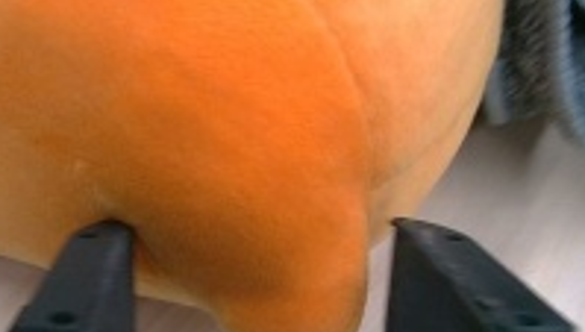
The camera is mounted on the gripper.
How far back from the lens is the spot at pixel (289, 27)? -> 9.9 cm
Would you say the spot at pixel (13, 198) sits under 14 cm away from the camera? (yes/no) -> Yes
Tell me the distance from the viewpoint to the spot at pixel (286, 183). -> 10.0 cm
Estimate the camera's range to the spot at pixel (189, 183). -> 9.5 cm
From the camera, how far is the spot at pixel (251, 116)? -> 9.8 cm
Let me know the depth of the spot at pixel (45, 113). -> 10.2 cm
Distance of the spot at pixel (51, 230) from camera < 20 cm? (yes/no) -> Yes
